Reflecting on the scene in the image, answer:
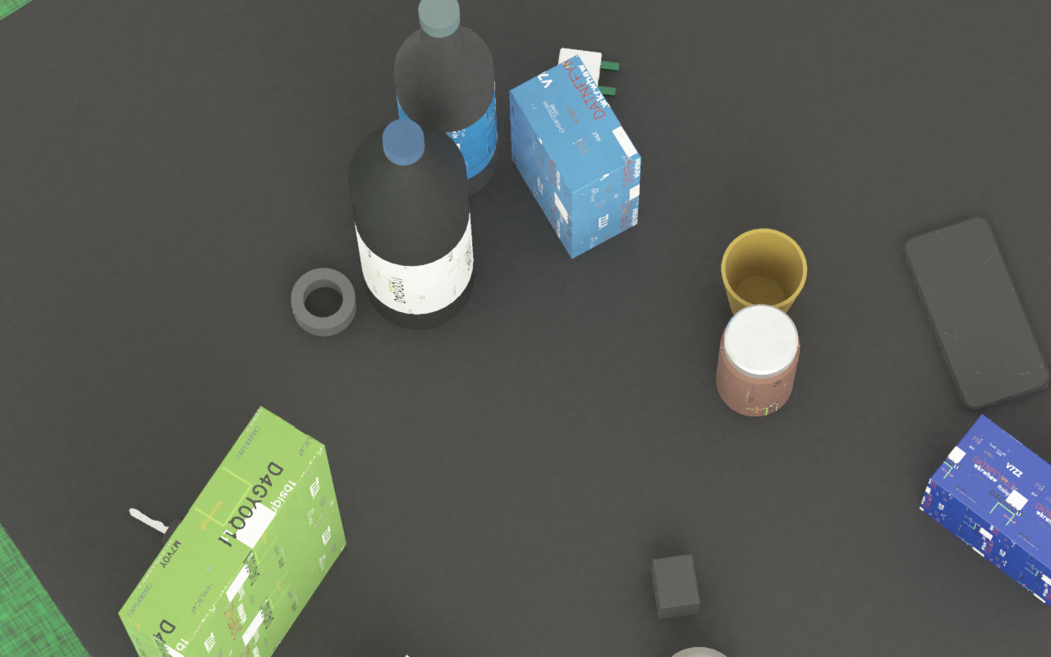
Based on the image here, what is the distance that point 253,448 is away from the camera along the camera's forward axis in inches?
103.08

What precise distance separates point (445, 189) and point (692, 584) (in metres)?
0.375

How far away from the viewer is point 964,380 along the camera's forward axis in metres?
2.911

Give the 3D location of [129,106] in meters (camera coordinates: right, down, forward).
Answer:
(-0.322, -0.181, 3.000)

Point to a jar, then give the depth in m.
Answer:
(757, 360), 2.810 m

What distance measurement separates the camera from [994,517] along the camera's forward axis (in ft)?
9.169

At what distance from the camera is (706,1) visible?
302.3 centimetres

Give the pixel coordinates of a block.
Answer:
(675, 585)

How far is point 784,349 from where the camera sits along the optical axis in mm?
2812

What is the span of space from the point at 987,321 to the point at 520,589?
16.87 inches

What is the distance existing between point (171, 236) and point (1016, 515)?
712 millimetres

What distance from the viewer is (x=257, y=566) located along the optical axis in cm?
263.8

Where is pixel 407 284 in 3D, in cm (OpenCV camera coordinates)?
(-9.0, -3.4, 283.2)

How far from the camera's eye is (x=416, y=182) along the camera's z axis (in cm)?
268.5

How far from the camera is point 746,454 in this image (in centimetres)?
290.3

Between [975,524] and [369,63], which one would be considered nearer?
[975,524]

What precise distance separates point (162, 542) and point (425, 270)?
306 mm
